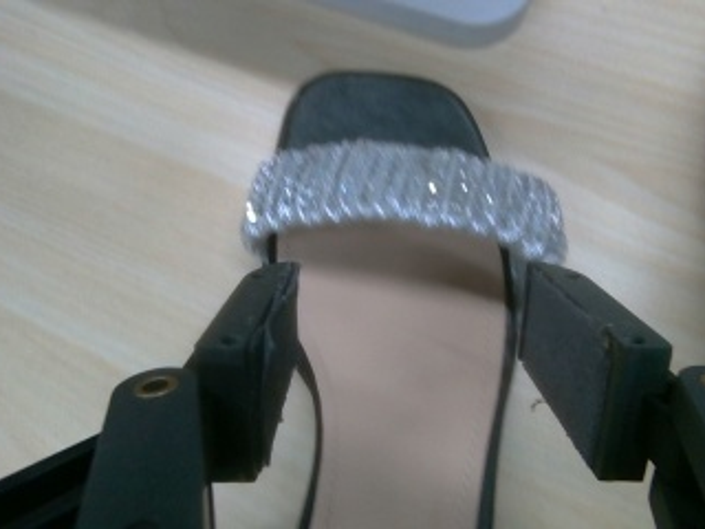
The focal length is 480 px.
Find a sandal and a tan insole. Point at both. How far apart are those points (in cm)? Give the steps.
Sandal: at (402, 316), depth ≈ 15.5 cm
Tan insole: at (424, 419), depth ≈ 14.5 cm
Offset in the image plane ≈ 3.1 cm
Depth offset = 15.5 − 14.5 = 1.0 cm
Straight-line distance = √(offset in the image plane² + depth offset²) = √(3.1² + 1.0²) = 3.3 cm
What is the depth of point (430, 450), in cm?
14.1
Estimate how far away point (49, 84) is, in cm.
20.9
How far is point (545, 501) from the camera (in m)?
0.150
